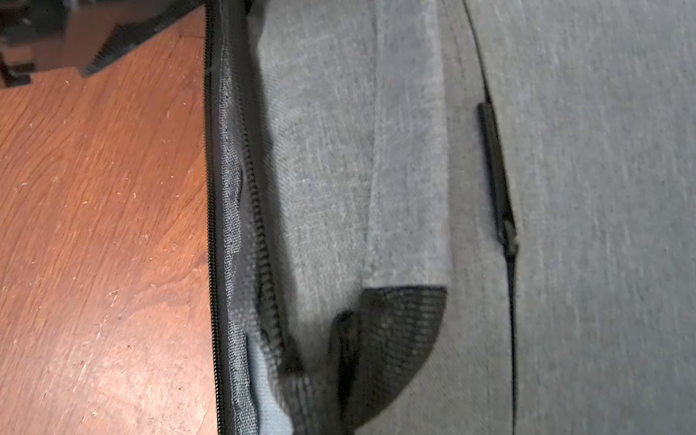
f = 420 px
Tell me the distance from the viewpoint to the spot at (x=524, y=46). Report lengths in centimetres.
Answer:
Approximately 13.6 centimetres
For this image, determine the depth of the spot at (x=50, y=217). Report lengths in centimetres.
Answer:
Approximately 22.7 centimetres
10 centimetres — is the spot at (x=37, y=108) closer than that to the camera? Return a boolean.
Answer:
False
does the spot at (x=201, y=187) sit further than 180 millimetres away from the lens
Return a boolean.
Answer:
True
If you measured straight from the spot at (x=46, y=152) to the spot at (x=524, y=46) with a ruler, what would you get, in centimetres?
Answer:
Approximately 24.4 centimetres
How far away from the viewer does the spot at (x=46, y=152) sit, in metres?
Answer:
Approximately 0.230 metres
